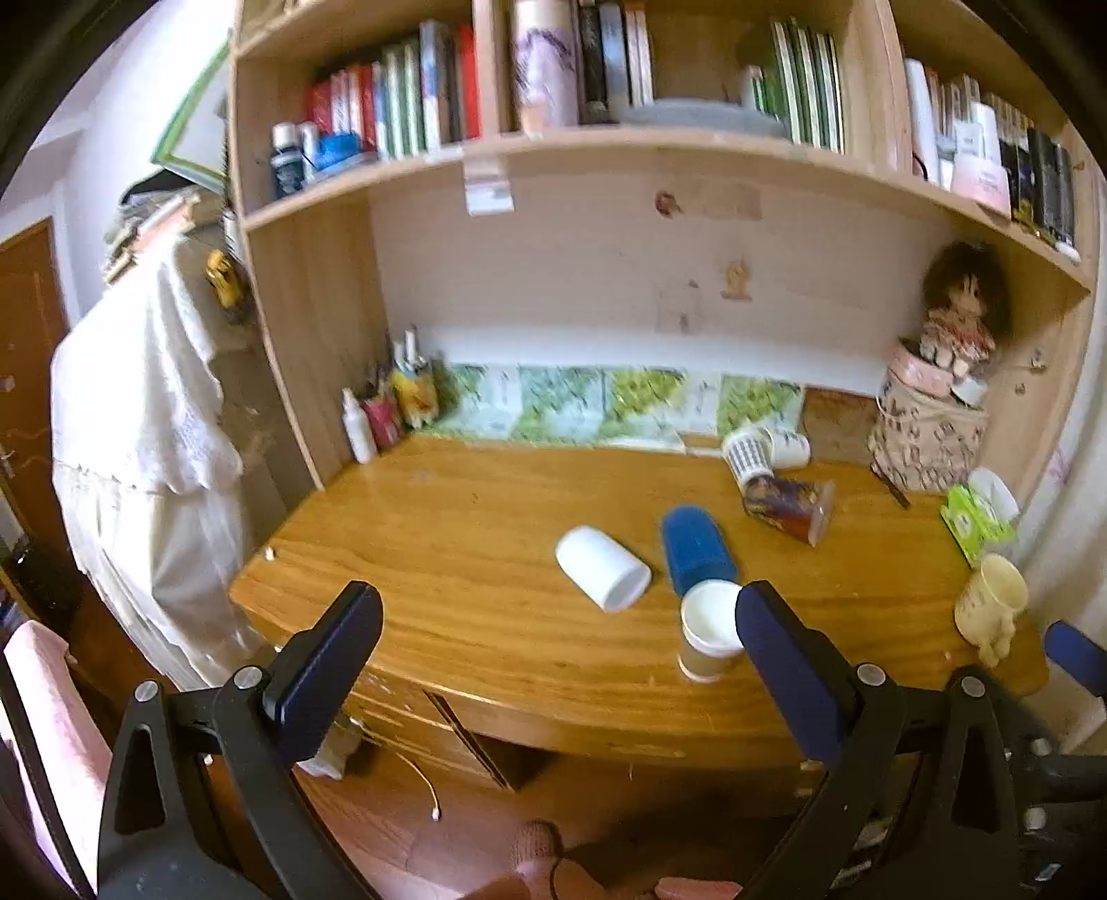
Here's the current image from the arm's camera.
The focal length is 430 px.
A curtain drawn sideways across the camera's view hides the dark patterned cup at (787, 507) sooner than the white cup at (601, 568). Was it drawn from the right or left? Return JSON.
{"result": "right"}
Suppose the dark patterned cup at (787, 507) gets nudged to the right in the picture; would it end up more centred? Return JSON.
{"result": "no"}
